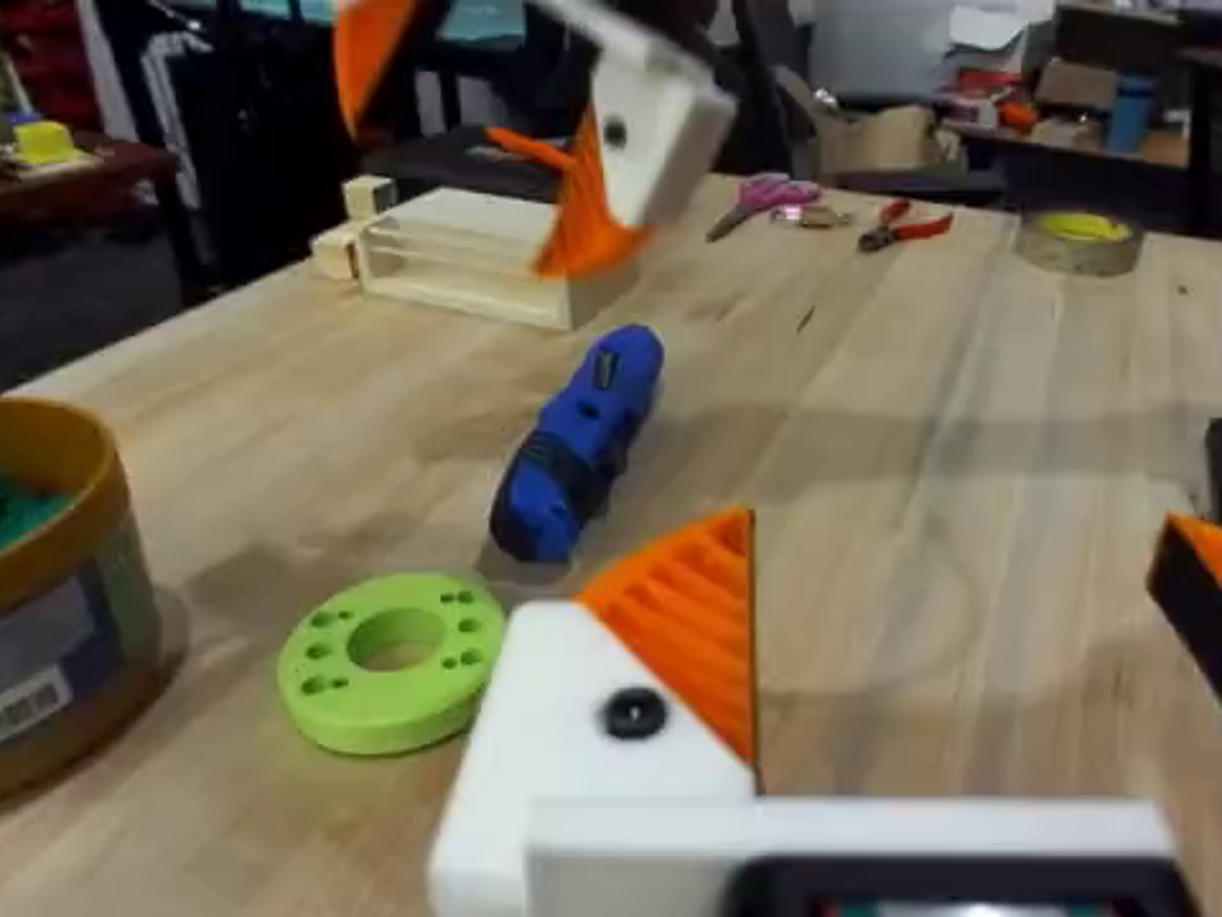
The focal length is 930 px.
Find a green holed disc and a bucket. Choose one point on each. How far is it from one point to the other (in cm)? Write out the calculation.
Green holed disc: pixel (385, 661), depth ~ 38.3 cm
Bucket: pixel (47, 610), depth ~ 30.4 cm
Offset across the image ~ 8.8 cm
Depth offset = 38.3 - 30.4 = 7.9 cm
Distance = sqrt(offset across the image**2 + depth offset**2) = sqrt(8.8**2 + 7.9**2) = 11.8 cm
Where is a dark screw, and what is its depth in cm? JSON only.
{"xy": [635, 709], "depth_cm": 13.6}
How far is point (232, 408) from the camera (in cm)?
56.1
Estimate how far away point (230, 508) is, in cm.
47.5
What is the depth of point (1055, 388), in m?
0.613
